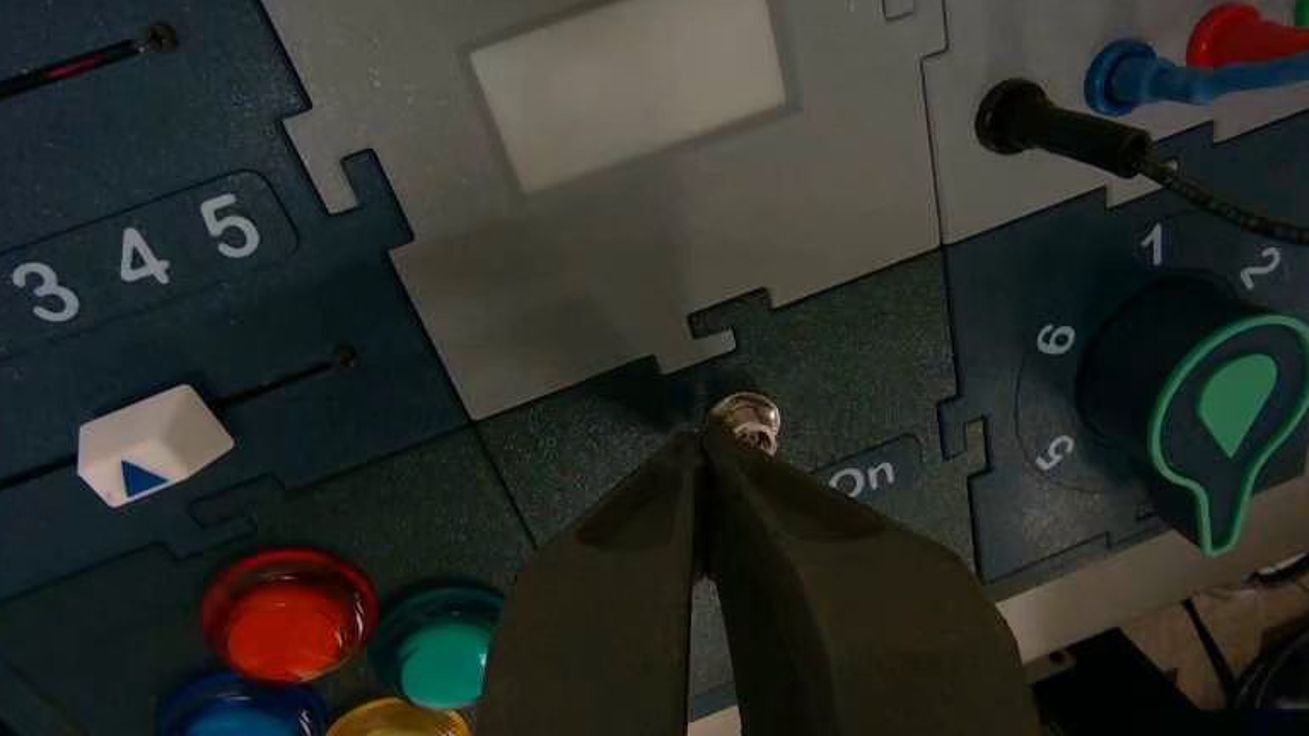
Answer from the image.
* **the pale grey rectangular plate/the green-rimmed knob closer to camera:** The pale grey rectangular plate.
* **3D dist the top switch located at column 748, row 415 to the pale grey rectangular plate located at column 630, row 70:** 7.1cm.
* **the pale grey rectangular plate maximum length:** 4.9cm.
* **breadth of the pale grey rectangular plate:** 2.5cm.
